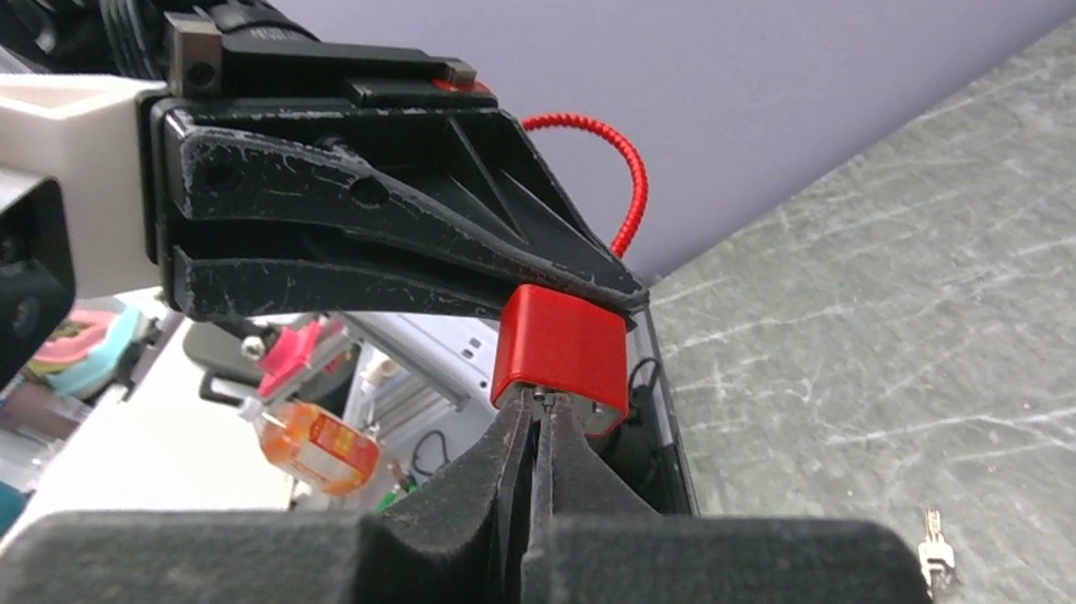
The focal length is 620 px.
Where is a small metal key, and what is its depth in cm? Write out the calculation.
Location: (936, 553)
Opposite edges: (927, 511), (942, 582)
Span in pixels = √((942 − 927)² + (582 − 511)²) = 73 px
Physical span ≈ 4.5 cm
Distance = focal length × physical span / span in pixels = 620 × 4.5 / 73 = 38.2 cm
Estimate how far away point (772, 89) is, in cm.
65.2
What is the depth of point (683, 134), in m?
0.679
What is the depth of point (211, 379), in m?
1.758
